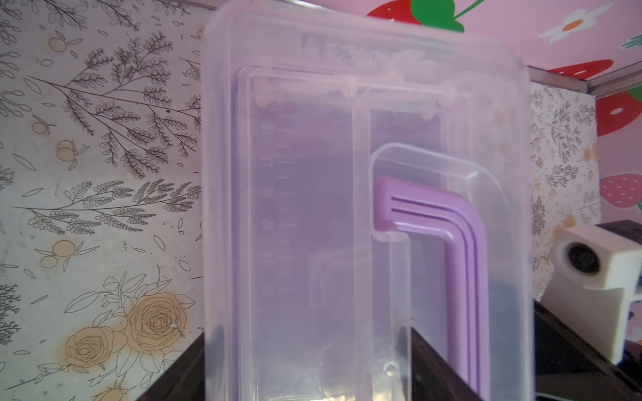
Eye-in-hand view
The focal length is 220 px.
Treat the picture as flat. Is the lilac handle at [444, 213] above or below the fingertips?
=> In the picture, the lilac handle at [444, 213] is above the fingertips.
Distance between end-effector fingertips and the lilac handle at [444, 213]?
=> Estimated at 7.8 centimetres.
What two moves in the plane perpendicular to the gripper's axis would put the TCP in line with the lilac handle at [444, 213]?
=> Move the gripper 6.1 centimetres to the right and 4.1 centimetres up.
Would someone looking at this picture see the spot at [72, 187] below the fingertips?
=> No.
